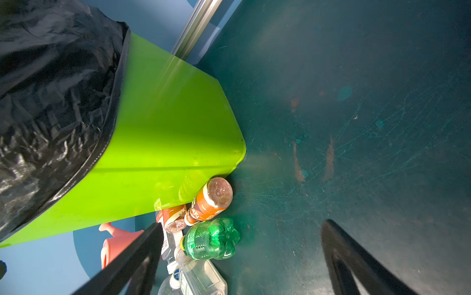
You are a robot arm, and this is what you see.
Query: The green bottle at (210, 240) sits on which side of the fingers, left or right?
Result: I'd say left.
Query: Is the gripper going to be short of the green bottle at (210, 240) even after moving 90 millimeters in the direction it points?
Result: yes
